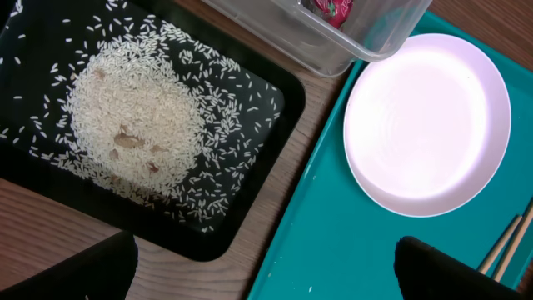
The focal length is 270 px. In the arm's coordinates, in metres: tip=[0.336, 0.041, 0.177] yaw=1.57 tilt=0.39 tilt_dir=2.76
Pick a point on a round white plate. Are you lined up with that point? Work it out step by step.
Round white plate: at (428, 116)
Where the gripper would land: (239, 166)
Offset right in the picture ≈ 0.204 m
Offset up in the picture ≈ 0.055 m
Picture right, in the arm's axes = (cos(yaw), sin(yaw)) = (cos(1.57), sin(1.57)) = (0.001, 1.000)
Picture up, in the arm's axes = (-sin(yaw), cos(yaw)) = (-1.000, 0.001)
Move = offset right × picture right + offset up × picture up = 0.204 × (0.001, 1.000) + 0.055 × (-1.000, 0.001) = (-0.055, 0.204) m
New position = tip + move = (0.336, 0.041) + (-0.055, 0.204) = (0.281, 0.245) m
Distance to move = √((-0.055)² + 0.204²) = 0.211 m
Lined up (within 0.02 m)? 0.211 ≥ 0.02, so no
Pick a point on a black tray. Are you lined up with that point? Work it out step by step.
Black tray: at (25, 170)
Where the gripper would land: (239, 166)
Offset right in the picture ≈ -0.191 m
Offset up in the picture ≈ -0.001 m
Picture right, in the arm's axes = (cos(yaw), sin(yaw)) = (cos(1.57), sin(1.57)) = (0.001, 1.000)
Picture up, in the arm's axes = (-sin(yaw), cos(yaw)) = (-1.000, 0.001)
Move = offset right × picture right + offset up × picture up = -0.191 × (0.001, 1.000) + (-0.001) × (-1.000, 0.001) = (0.001, -0.191) m
New position = tip + move = (0.336, 0.041) + (0.001, -0.191) = (0.337, -0.150) m
Distance to move = √(0.001² + (-0.191)²) = 0.191 m
Lined up (within 0.02 m)? 0.191 ≥ 0.02, so no
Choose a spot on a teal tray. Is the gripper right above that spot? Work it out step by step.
Teal tray: at (330, 257)
Where the gripper would land: (239, 166)
Offset right in the picture ≈ 0.102 m
Offset up in the picture ≈ -0.104 m
Picture right, in the arm's axes = (cos(yaw), sin(yaw)) = (cos(1.57), sin(1.57)) = (0.001, 1.000)
Picture up, in the arm's axes = (-sin(yaw), cos(yaw)) = (-1.000, 0.001)
Move = offset right × picture right + offset up × picture up = 0.102 × (0.001, 1.000) + (-0.104) × (-1.000, 0.001) = (0.104, 0.102) m
New position = tip + move = (0.336, 0.041) + (0.104, 0.102) = (0.440, 0.143) m
Distance to move = √(0.104² + 0.102²) = 0.146 m
Lined up (within 0.02 m)? 0.146 ≥ 0.02, so no
